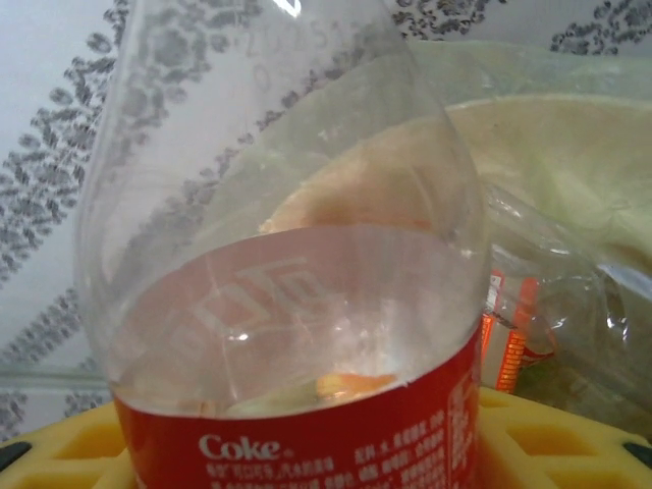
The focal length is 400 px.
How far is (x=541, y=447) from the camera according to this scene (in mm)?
72

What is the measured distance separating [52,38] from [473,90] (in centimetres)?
28.5

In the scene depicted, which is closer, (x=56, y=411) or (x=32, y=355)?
(x=32, y=355)

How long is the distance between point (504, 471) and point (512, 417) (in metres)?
0.014

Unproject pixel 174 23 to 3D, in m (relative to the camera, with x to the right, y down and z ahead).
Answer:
(-0.105, -0.156, 0.276)

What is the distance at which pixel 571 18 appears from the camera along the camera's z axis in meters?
0.335

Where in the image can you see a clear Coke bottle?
[285,306]

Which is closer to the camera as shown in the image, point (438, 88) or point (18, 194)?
point (438, 88)

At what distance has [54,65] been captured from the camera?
0.288 m

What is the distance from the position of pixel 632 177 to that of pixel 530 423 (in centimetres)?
12.2

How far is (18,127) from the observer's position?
1.062ft

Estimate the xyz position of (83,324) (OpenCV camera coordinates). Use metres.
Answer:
(-0.383, 0.119, 0.626)

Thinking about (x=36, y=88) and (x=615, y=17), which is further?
(x=615, y=17)

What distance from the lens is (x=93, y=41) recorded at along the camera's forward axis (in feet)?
0.915

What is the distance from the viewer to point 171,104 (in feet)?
1.032

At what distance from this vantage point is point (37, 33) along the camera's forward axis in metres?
0.268

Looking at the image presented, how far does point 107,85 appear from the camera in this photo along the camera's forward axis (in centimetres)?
30.8

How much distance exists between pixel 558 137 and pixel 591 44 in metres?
0.297
